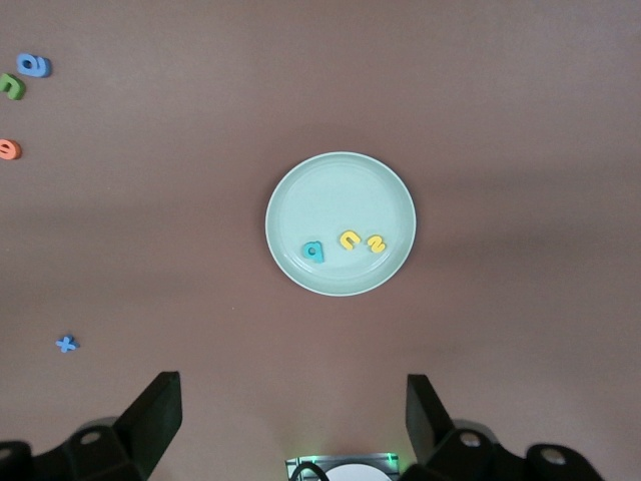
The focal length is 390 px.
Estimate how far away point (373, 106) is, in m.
0.486
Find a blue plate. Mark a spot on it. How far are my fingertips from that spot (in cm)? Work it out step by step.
Where the fingertips would meet: at (297, 383), depth ≈ 16.4 cm
Blue plate: at (342, 214), depth ≈ 53.0 cm
Forward = object depth - fingertip depth = 53.0 - 16.4 = 36.6 cm
Right of the fingertips ≈ 3.7 cm
Down from the fingertips ≈ -9.7 cm
Total distance = √(forward² + right² + down²) = √(36.6² + 3.7² + (-9.7)²) = 38.0 cm
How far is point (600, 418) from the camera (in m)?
0.641
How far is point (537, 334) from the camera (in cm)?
59.0
